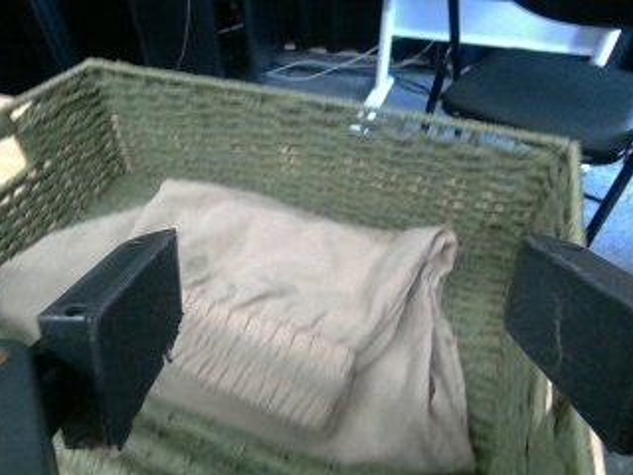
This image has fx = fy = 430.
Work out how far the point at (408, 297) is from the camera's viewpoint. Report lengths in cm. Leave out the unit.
27.4
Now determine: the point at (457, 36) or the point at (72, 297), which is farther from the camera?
point at (457, 36)
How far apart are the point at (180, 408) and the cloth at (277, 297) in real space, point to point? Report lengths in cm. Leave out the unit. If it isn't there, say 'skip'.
8.9
